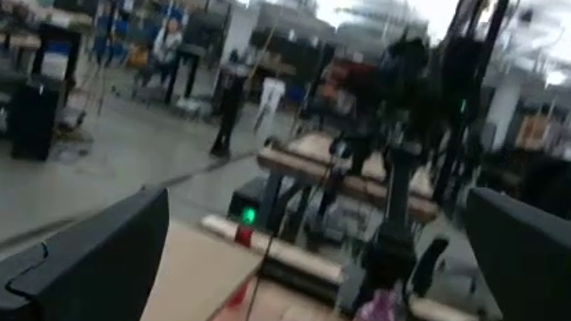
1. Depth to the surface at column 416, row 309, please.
87 centimetres
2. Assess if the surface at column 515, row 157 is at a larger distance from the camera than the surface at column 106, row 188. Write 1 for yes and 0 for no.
0
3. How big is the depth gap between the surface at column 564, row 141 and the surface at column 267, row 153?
218 centimetres
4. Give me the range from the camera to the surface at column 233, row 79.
501 centimetres
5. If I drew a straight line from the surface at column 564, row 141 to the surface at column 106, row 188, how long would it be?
400 centimetres
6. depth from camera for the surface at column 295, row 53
496 centimetres
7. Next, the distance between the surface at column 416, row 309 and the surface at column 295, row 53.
436 centimetres
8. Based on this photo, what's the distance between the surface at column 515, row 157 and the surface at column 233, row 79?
323 centimetres
